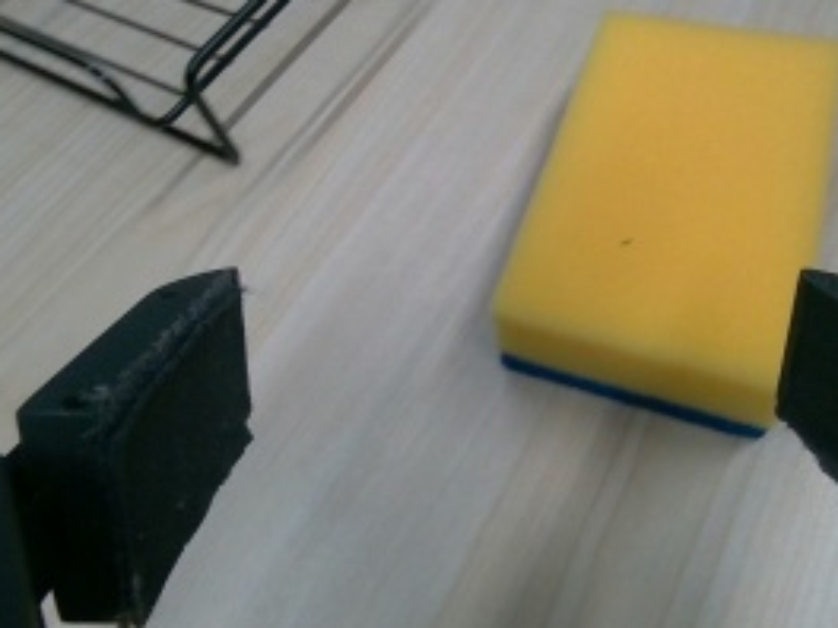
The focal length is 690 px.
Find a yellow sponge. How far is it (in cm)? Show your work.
Position in the image: (665, 245)
Edges: (540, 174), (816, 245)
Span in the image = √((816 - 540)² + (245 - 174)²) = 285 px
Actual span ≈ 6.8 cm
Distance from the camera = focal length · actual span / span in the image = 690 · 6.8 / 285 = 16.5 cm
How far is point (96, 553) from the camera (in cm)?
6.6
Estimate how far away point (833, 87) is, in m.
0.183
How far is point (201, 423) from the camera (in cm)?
8.2
